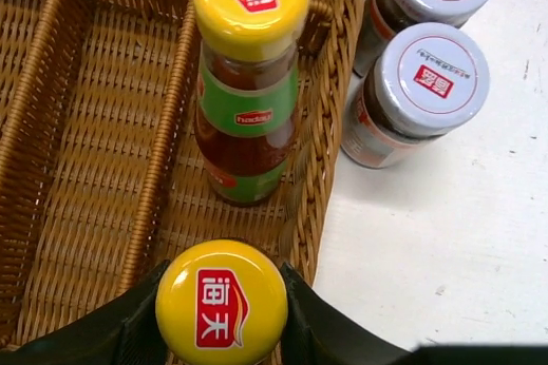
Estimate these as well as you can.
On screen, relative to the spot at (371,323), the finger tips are higher.
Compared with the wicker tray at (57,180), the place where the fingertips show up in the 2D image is lower.
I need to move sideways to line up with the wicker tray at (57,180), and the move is 126 mm to the left.
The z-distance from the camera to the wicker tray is 291 mm.
